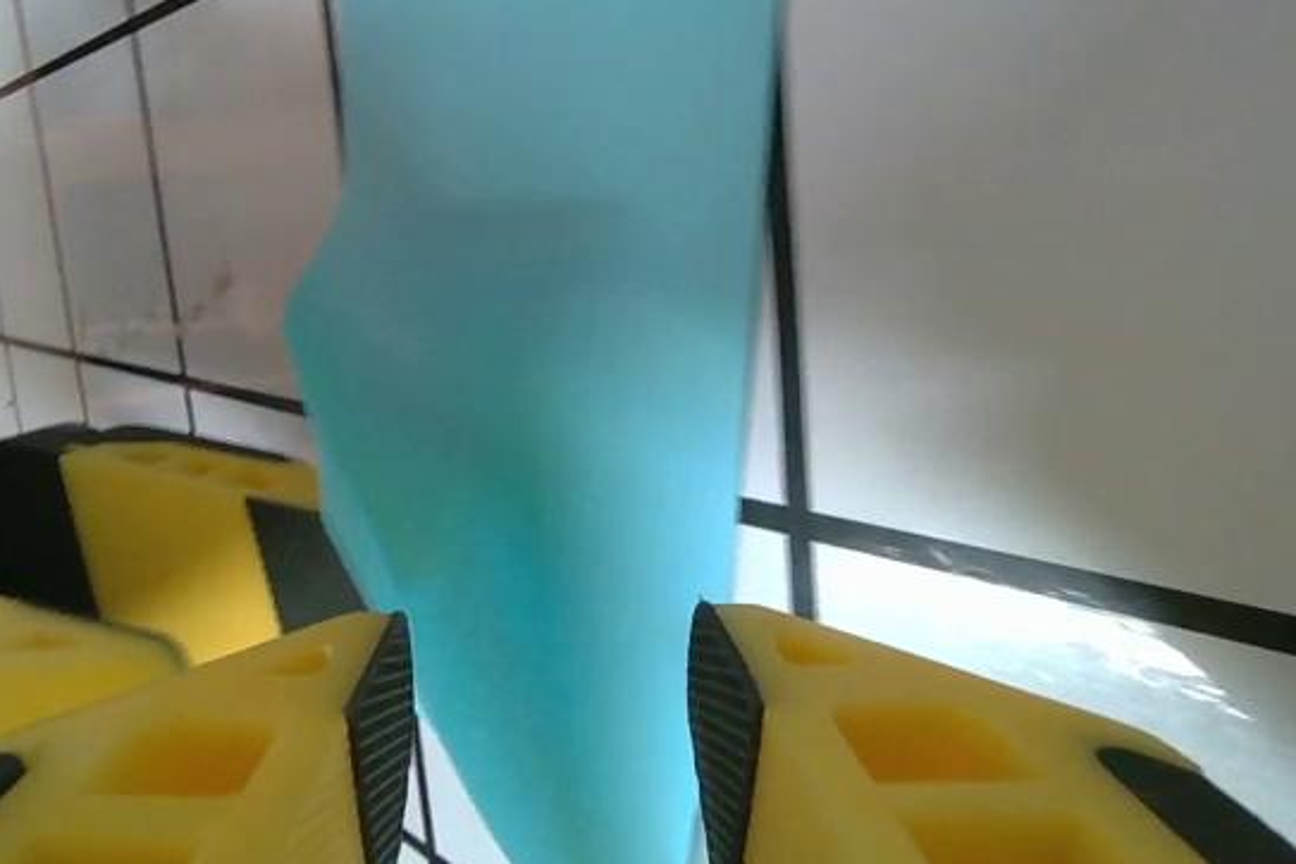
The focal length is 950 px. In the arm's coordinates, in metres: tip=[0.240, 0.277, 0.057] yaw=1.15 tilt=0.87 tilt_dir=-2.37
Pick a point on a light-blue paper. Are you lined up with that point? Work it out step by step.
Light-blue paper: at (523, 309)
Where the gripper would land if lowered vertically: (810, 526)
Offset right in the image ≈ -0.053 m
Offset up in the image ≈ 0.022 m
Image right, in the arm's axes = (cos(yaw), sin(yaw)) = (cos(1.15), sin(1.15)) = (0.408, 0.913)
Image up, in the arm's axes = (-sin(yaw), cos(yaw)) = (-0.913, 0.408)
Move = offset right × image right + offset up × image up = -0.053 × (0.408, 0.913) + 0.022 × (-0.913, 0.408) = (-0.042, -0.039) m
New position = tip + move = (0.240, 0.277) + (-0.042, -0.039) = (0.198, 0.238) m
Length of the move = √((-0.042)² + (-0.039)²) = 0.057 m
Lined up (within 0.02 m)? 0.057 ≥ 0.02, so no
